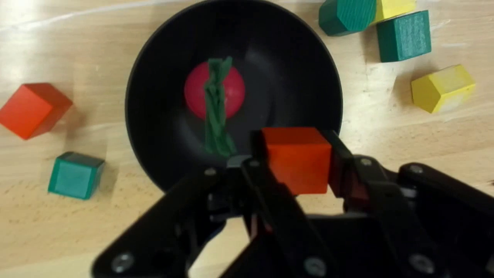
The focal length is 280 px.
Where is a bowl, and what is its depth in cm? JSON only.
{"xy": [154, 146], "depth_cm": 23.3}
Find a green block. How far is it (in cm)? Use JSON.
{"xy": [75, 177], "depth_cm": 24.7}
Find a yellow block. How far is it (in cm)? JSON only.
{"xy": [442, 88], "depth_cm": 27.9}
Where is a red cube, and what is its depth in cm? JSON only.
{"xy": [34, 110], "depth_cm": 21.9}
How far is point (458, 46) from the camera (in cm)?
31.3
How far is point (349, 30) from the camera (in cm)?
25.0
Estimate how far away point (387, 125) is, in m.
0.32
